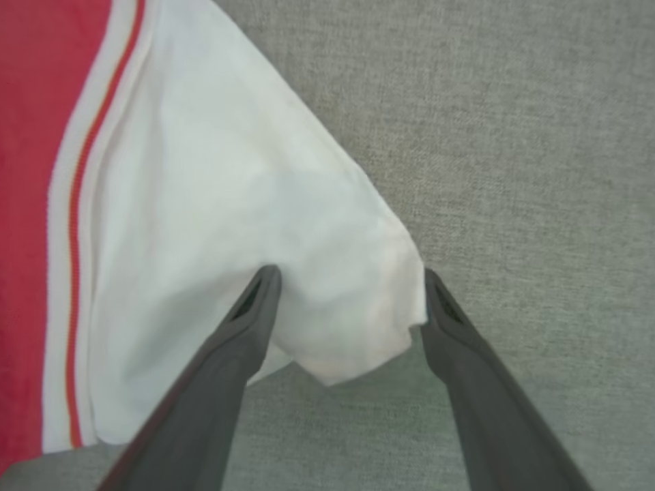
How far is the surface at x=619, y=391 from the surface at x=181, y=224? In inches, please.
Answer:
approx 6.2 inches
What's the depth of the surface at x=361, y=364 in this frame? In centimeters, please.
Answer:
It's about 10.9 centimeters away.
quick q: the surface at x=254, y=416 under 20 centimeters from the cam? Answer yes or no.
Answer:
Yes.
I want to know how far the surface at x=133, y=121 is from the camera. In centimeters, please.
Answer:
The surface at x=133, y=121 sits about 9.9 centimeters away.
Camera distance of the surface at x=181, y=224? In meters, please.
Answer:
Looks like 0.099 meters.
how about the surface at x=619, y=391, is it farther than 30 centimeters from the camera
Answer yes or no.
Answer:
No.
